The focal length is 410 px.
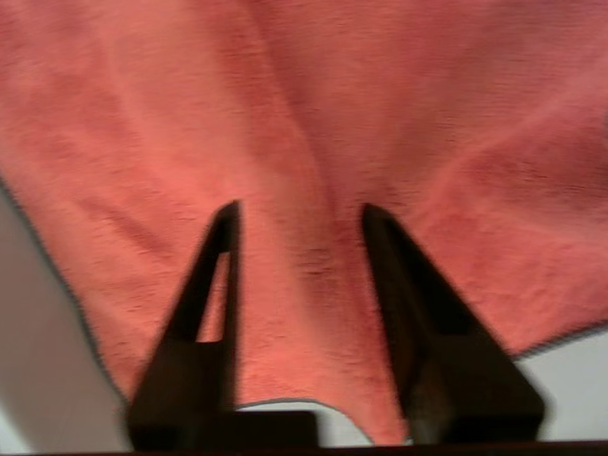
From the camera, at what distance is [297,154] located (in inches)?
5.42

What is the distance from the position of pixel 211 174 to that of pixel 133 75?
4.1 centimetres

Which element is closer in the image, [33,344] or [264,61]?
[264,61]

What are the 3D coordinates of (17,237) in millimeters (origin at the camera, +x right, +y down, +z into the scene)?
(-121, 4, 164)

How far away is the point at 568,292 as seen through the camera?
0.521ft

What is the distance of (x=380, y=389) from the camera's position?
0.180 m

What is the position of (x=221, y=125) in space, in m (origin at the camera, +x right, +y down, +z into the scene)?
(-0.028, -0.034, 0.134)

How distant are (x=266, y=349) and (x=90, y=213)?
0.092 meters

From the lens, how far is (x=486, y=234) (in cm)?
15.2

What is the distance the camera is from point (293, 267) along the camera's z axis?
0.151 m

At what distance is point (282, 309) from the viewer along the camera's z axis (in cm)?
16.4

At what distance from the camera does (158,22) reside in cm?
12.2

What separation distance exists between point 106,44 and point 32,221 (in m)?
0.082

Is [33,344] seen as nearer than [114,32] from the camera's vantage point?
No

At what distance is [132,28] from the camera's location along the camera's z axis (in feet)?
0.404

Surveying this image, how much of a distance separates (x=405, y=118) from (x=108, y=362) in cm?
16.8

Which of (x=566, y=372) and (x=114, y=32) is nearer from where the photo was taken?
(x=114, y=32)
